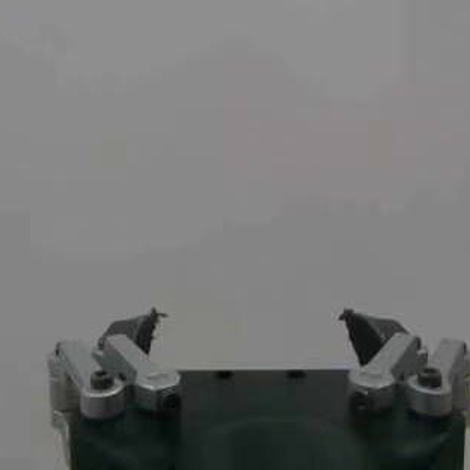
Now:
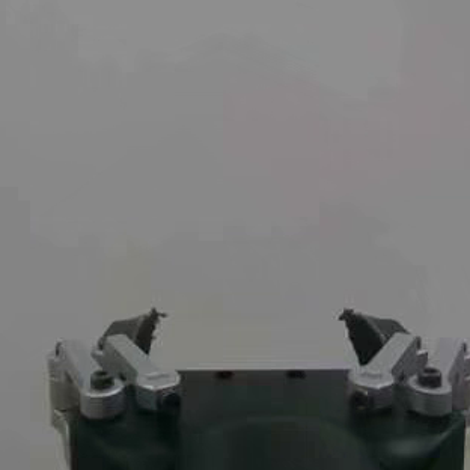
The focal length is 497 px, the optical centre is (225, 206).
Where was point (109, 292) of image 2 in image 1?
[114, 308]
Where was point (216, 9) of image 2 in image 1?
[224, 26]
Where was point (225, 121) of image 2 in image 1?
[232, 136]
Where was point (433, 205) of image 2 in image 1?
[441, 222]
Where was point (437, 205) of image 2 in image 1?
[446, 222]
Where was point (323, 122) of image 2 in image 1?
[331, 138]
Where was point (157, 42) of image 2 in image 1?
[166, 58]
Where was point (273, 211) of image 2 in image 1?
[280, 227]
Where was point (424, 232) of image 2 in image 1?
[432, 250]
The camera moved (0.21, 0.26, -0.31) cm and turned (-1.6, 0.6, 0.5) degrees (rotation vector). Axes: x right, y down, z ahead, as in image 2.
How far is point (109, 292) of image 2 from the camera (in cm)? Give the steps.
In image 1: (114, 308)
Lens distortion: small
With the camera's turn undone = (114, 308) rotated by (1.6, -0.6, -0.5) degrees = (110, 295)
Shift in y = 295 - 292 = 3 px, too small to triangulate
Estimated depth ~ 63.9 cm
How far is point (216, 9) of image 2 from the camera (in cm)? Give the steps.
In image 1: (224, 26)
Lens distortion: small
With the camera's turn undone = (224, 26) rotated by (1.6, -0.6, -0.5) degrees = (217, 10)
Shift in x = 217 - 216 = 1 px, too small to triangulate
Estimated depth ~ 66.1 cm
